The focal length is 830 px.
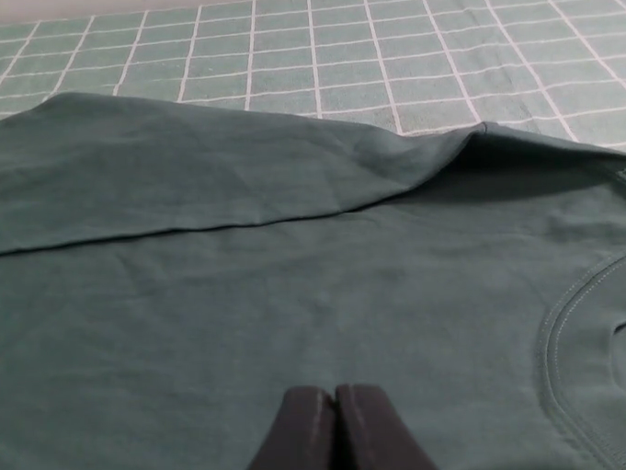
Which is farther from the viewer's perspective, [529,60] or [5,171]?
[529,60]

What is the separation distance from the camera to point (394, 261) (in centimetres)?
40.9

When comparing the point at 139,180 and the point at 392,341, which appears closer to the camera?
the point at 392,341

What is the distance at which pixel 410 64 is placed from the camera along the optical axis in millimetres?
611

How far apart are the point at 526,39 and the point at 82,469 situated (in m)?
0.461

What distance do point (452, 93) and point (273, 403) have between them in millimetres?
301

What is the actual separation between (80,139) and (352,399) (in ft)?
1.469

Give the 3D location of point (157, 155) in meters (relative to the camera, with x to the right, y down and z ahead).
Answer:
(-0.094, -0.048, 0.503)

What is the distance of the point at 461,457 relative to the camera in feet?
1.001

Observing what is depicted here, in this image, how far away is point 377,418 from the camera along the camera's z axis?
103 millimetres

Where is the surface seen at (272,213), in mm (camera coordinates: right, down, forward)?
(-22, -12, 453)

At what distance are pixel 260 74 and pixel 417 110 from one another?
0.137 meters

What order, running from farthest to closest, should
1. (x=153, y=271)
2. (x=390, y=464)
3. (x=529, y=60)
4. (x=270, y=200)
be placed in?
(x=529, y=60) > (x=270, y=200) > (x=153, y=271) > (x=390, y=464)

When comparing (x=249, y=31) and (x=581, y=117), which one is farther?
(x=249, y=31)

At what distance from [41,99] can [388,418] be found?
1.840 feet

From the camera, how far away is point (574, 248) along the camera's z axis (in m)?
0.402

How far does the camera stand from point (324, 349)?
1.189 feet

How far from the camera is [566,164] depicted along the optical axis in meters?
0.449

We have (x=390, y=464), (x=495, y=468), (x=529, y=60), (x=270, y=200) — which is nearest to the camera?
(x=390, y=464)

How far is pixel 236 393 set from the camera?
1.131 ft

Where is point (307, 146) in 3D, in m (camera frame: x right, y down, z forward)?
(-0.003, -0.053, 0.497)

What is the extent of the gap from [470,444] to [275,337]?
0.102 m

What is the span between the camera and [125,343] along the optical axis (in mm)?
377
